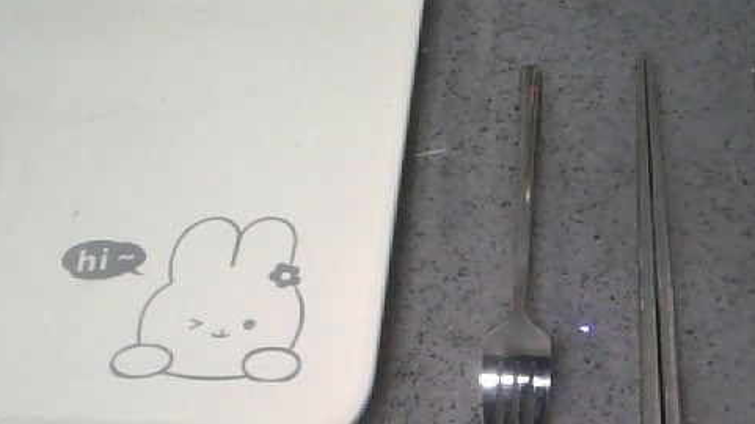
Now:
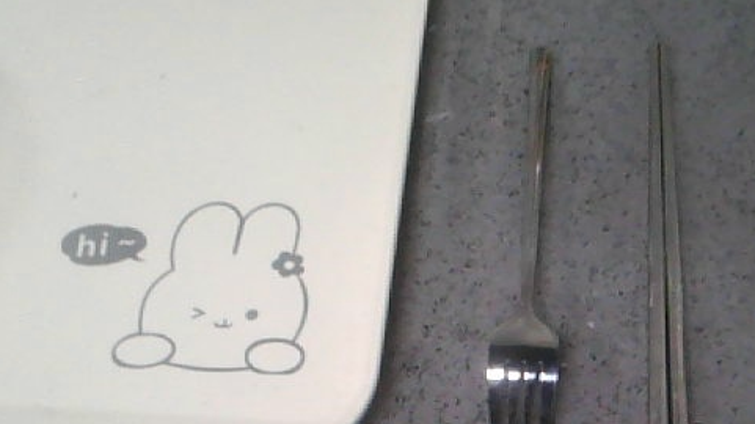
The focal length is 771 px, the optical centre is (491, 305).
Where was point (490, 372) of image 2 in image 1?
[484, 377]
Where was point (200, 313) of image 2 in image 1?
[197, 323]
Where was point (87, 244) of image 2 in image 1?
[87, 259]
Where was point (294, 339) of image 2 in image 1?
[290, 348]
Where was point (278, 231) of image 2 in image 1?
[275, 244]
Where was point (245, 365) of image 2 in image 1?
[242, 373]
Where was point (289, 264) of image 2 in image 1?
[286, 275]
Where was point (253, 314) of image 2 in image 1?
[250, 324]
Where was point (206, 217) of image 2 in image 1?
[204, 231]
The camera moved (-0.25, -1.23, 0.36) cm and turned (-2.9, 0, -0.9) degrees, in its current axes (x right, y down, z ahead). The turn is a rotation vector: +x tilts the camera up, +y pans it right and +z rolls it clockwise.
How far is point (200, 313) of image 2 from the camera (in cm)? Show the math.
Match in image 1: (197, 323)
Lens distortion: small
Corrected for the turn = (197, 323) rotated by (2.9, 0, 0.9) degrees = (197, 279)
Shift in y = 279 - 313 = -34 px
Pixels from centre = 279 - 305 = -26 px
Depth = (focal length * move down - pixels from centre * move ahead) / shift = (771 * (-1.23) - (-26) * 0.36) / (-34) = (-948.33 - (-9.36)) / (-34) = -938.97 / (-34) = 27.6 cm
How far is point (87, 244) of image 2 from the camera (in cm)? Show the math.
Match in image 1: (87, 259)
Lens distortion: small
Corrected for the turn = (87, 259) rotated by (2.9, 0, 0.9) degrees = (86, 213)
Shift in y = 213 - 244 = -31 px
Pixels from centre = 213 - 305 = -92 px
Depth = (focal length * move down - pixels from centre * move ahead) / shift = (771 * (-1.23) - (-92) * 0.36) / (-31) = (-948.33 - (-33.12)) / (-31) = -915.21 / (-31) = 29.5 cm
